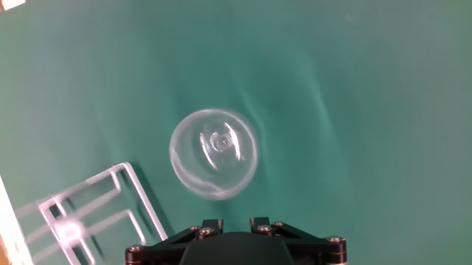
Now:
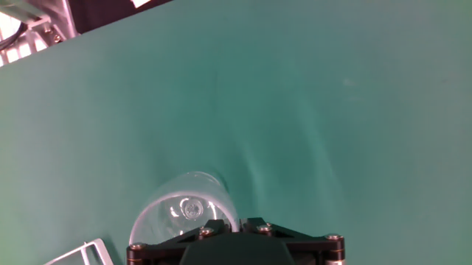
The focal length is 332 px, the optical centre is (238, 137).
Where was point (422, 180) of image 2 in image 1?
[408, 102]
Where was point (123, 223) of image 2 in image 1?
[149, 149]
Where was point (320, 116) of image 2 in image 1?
[323, 49]
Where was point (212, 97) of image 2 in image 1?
[227, 33]
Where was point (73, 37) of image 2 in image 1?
out of view
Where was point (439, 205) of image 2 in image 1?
[420, 122]
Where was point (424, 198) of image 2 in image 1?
[409, 117]
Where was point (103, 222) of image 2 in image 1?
[131, 149]
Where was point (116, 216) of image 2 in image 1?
[143, 142]
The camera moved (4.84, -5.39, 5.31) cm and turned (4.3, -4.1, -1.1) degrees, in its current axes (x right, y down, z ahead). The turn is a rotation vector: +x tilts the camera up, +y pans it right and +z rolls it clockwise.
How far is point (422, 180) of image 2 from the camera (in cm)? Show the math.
Same point in image 1: (408, 102)
Lens distortion: small
Corrected for the turn = (408, 102) rotated by (-4.3, 4.1, 1.1) degrees = (439, 130)
Parallax in y = 130 − 180 = -50 px
Pixels from centre = 130 − 137 = -7 px
Depth = (focal length × move down − pixels from centre × move ahead) ÷ parallax = (332 × (-5.39) − (-7) × 5.31) ÷ (-50) = (-1789.48 − (-37.17)) ÷ (-50) = -1752.31 ÷ (-50) = 35.0 cm
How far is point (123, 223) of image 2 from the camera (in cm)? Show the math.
Same point in image 1: (149, 149)
Lens distortion: small
Corrected for the turn = (149, 149) rotated by (-4.3, 4.1, 1.1) degrees = (173, 172)
Parallax in y = 172 − 223 = -51 px
Pixels from centre = 172 − 137 = 35 px
Depth = (focal length × move down − pixels from centre × move ahead) ÷ parallax = (332 × (-5.39) − 35 × 5.31) ÷ (-51) = (-1789.48 − 185.85) ÷ (-51) = -1975.33 ÷ (-51) = 38.7 cm
